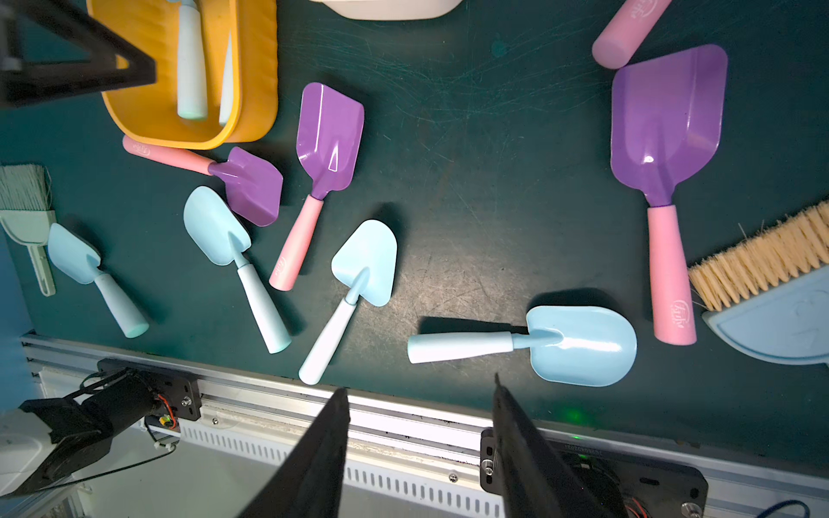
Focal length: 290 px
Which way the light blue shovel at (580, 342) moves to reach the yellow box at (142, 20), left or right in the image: left.
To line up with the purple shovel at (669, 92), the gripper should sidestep right.
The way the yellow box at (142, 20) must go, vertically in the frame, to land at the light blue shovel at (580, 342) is down.
